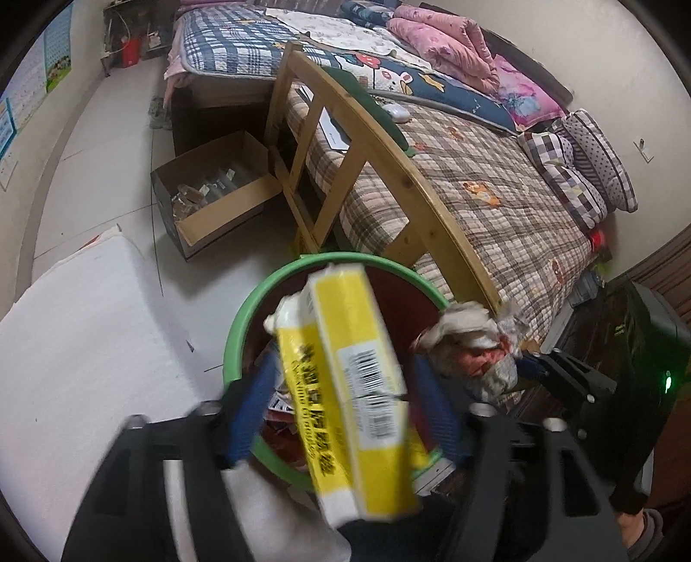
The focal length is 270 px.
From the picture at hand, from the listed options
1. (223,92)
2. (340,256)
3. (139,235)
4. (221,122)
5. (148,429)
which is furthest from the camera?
(139,235)

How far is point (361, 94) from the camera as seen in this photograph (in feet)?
1.63

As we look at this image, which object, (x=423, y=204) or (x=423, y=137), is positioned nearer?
(x=423, y=204)

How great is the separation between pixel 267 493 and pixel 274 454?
0.06 meters

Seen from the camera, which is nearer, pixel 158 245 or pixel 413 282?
pixel 413 282

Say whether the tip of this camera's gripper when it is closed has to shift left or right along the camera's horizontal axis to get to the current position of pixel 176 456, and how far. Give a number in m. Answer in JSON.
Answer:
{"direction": "left", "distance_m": 0.053}

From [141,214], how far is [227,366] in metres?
0.82

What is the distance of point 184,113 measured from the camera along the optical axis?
1.523 feet

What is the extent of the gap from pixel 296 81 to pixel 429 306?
619 millimetres

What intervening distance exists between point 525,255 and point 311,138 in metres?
0.56

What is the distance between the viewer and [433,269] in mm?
372

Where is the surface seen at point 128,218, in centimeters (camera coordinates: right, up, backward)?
(-72.9, 24.5, -64.2)

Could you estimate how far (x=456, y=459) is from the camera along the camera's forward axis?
0.07 meters

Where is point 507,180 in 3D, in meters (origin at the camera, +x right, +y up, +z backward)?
(0.550, 0.379, -0.727)

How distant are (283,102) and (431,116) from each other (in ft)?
1.66

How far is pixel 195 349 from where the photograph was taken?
1.961 feet

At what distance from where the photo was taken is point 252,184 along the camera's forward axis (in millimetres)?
621

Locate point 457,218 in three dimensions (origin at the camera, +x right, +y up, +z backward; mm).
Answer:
(223, 144, -485)

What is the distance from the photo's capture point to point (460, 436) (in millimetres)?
68

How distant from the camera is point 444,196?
505 millimetres

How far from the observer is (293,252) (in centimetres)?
79.6

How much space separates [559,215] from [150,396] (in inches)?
54.42

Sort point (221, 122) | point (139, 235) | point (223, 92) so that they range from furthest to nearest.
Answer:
point (139, 235), point (221, 122), point (223, 92)

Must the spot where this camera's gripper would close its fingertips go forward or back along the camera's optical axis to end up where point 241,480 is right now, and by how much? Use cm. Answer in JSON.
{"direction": "forward", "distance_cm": 4.5}

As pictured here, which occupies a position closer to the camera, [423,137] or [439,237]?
[439,237]

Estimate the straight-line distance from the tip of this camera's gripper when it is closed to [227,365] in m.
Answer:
0.11

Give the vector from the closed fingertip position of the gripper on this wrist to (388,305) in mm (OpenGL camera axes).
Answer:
(53, 17, -200)
